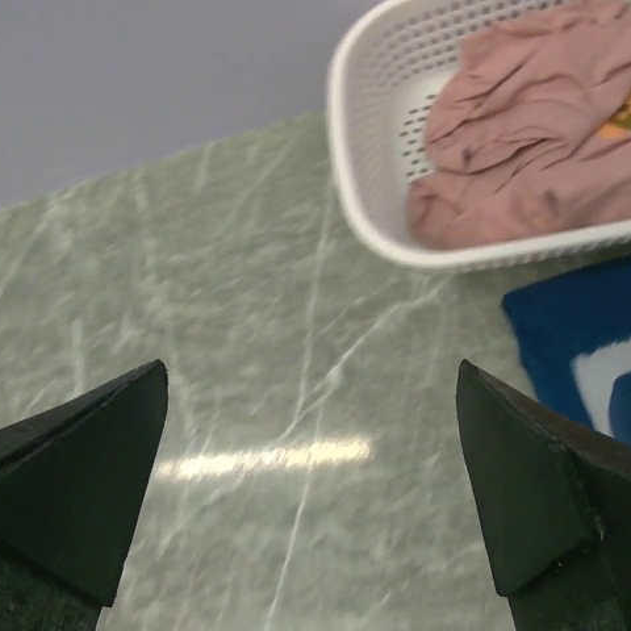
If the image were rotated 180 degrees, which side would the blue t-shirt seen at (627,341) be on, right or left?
left
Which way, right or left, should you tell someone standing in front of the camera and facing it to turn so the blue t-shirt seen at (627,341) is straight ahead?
left
